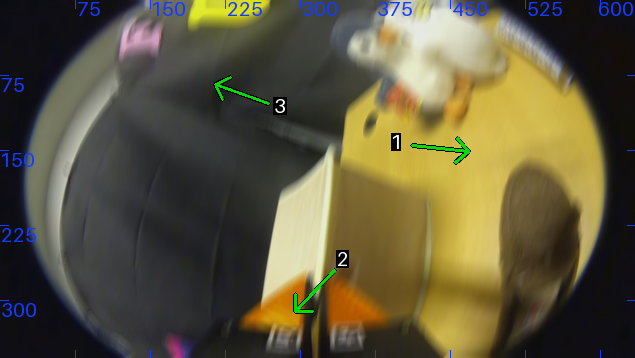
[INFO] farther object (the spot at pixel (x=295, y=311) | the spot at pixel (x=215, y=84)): spot at pixel (x=215, y=84)
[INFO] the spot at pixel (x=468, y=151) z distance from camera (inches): 8.6
